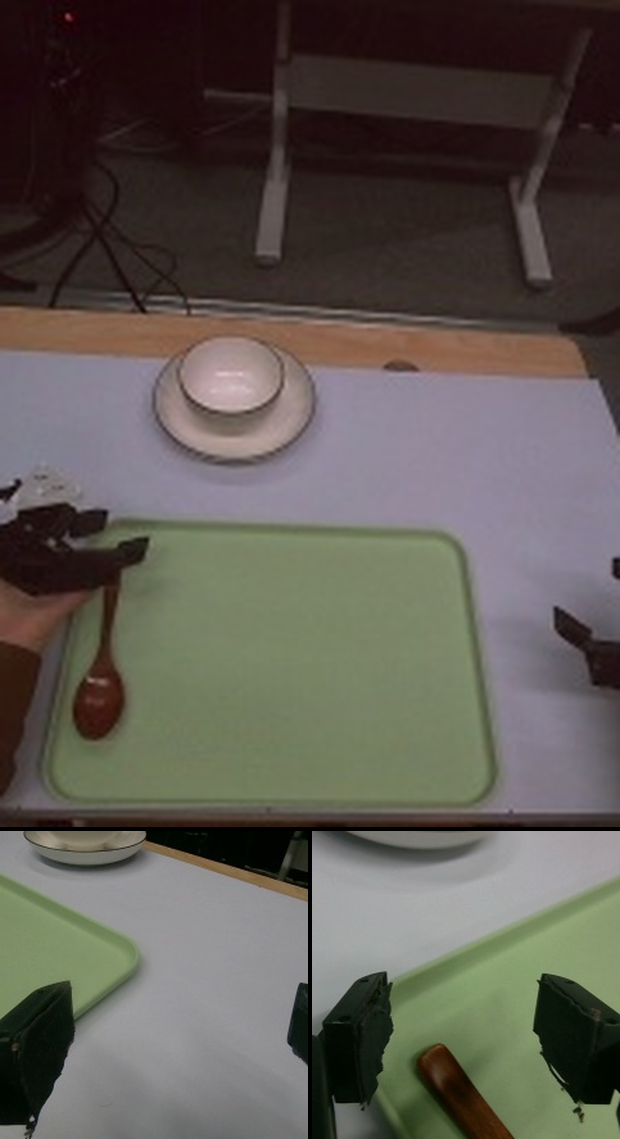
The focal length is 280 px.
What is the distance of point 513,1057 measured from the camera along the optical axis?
0.132m

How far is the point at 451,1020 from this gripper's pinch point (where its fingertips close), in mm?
22

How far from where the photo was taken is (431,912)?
6.86 inches

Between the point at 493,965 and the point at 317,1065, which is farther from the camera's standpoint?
the point at 493,965

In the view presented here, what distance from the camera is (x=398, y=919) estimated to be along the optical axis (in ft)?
0.536

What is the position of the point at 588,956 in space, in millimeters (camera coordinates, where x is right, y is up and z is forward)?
(78, 18, 187)

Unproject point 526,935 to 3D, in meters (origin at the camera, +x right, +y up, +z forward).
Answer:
(0.037, 0.030, 0.177)

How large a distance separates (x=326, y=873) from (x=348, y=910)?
0.034m

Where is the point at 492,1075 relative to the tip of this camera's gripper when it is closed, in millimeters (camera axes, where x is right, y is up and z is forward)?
(13, -32, 10)

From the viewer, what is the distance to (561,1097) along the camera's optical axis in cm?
12.9

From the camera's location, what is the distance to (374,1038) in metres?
0.078

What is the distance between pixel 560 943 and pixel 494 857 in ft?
0.310

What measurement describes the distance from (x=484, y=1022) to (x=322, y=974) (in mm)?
83

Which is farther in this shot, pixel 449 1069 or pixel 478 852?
pixel 478 852

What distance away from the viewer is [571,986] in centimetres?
9.1

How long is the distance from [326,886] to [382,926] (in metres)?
0.045

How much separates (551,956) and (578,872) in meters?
0.114

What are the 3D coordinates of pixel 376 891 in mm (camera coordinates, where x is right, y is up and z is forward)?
(-56, 59, 171)

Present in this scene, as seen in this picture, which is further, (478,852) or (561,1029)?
(478,852)

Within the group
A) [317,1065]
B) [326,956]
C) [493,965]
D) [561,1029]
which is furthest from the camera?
[493,965]

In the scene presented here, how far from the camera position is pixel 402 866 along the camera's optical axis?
0.191 metres

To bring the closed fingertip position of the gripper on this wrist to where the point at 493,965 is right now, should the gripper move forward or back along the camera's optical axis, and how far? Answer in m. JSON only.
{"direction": "forward", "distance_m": 0.045}

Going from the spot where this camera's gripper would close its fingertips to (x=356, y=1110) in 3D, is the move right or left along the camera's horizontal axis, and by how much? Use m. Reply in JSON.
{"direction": "left", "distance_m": 0.040}

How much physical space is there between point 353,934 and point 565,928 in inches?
5.40

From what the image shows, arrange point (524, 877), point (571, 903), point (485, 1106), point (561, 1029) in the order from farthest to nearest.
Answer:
1. point (524, 877)
2. point (571, 903)
3. point (485, 1106)
4. point (561, 1029)

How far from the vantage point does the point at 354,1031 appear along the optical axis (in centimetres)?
6.6

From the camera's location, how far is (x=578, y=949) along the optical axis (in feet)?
0.614
